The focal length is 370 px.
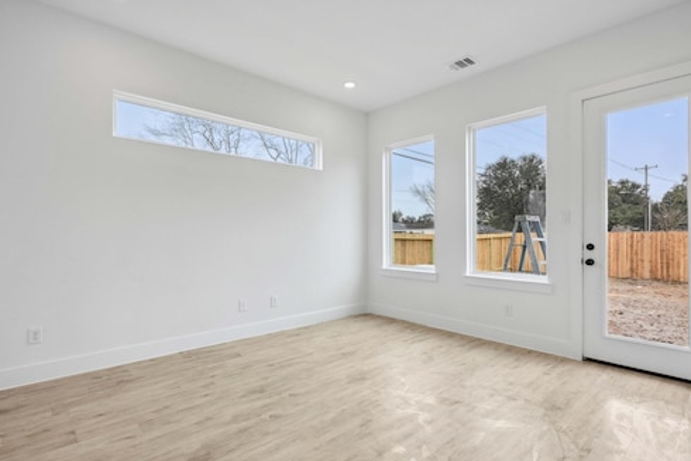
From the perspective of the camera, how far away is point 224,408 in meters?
2.53

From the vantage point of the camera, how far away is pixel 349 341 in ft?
13.2

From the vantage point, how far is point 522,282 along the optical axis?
379cm

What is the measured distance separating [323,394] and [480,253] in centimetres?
254

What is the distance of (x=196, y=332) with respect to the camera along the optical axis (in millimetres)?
3815

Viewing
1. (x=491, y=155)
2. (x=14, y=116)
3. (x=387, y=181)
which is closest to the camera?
(x=14, y=116)

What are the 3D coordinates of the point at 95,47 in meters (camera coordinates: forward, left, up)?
(3.27, 2.15, 1.58)

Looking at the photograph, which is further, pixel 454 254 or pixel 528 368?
pixel 454 254

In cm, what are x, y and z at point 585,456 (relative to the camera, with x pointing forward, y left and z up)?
(192, -126, -119)

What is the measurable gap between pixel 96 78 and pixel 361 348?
11.4ft

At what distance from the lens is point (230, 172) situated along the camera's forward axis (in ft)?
13.5

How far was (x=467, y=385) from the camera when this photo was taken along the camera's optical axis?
2845 millimetres

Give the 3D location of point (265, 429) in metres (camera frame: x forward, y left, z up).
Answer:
(2.24, 0.48, -1.21)

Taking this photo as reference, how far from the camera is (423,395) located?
2.68 m

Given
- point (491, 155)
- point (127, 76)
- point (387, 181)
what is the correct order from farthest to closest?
point (387, 181) → point (491, 155) → point (127, 76)

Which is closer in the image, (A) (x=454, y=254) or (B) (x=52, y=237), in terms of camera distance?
(B) (x=52, y=237)

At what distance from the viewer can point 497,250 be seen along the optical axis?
13.7 feet

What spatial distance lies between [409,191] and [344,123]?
132cm

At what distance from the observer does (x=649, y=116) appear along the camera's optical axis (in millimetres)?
3077

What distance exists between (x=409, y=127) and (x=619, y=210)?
2634 mm

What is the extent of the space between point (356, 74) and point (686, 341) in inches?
153

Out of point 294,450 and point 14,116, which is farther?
point 14,116

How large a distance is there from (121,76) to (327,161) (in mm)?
2477
